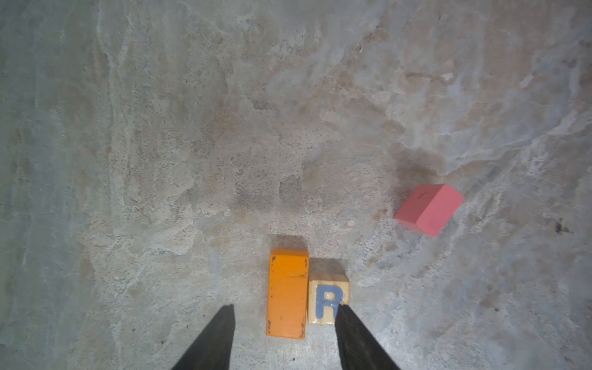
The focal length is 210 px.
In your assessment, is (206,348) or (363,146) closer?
(206,348)

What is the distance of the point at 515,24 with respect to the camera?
0.149 metres

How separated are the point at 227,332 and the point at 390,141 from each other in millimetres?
155

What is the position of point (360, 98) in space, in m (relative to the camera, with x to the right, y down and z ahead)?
(0.057, -0.070, 0.158)

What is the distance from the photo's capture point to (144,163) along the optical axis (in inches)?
6.75

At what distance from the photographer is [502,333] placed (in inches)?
6.12

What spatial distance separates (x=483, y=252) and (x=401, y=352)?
0.095 m

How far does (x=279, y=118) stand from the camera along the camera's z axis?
0.534 feet

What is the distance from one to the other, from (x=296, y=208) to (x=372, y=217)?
5.9cm

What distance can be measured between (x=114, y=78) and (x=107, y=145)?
0.052 meters

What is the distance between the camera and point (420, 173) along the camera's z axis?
15.7 cm

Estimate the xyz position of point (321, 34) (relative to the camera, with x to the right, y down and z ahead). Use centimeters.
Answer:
(2.7, -11.6, 15.9)

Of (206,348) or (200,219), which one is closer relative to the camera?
(206,348)

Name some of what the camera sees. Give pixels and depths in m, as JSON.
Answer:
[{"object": "orange brick", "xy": [287, 293], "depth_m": 0.153}]

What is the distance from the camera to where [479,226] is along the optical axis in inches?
6.09

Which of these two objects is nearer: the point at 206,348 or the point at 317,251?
the point at 206,348

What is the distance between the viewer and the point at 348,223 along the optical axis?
16.2 centimetres

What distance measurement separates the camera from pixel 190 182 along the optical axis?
169 mm
